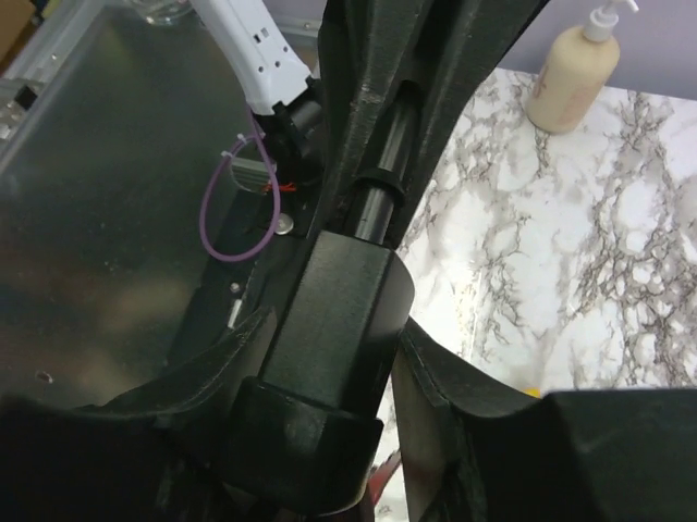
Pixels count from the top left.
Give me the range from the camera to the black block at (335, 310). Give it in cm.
8.4cm

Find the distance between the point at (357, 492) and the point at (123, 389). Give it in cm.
49.4cm

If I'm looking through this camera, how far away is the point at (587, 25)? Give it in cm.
47.7cm

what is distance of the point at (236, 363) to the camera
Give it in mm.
99mm

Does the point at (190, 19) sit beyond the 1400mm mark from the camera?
nope

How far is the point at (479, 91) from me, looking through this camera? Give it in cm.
63.1cm

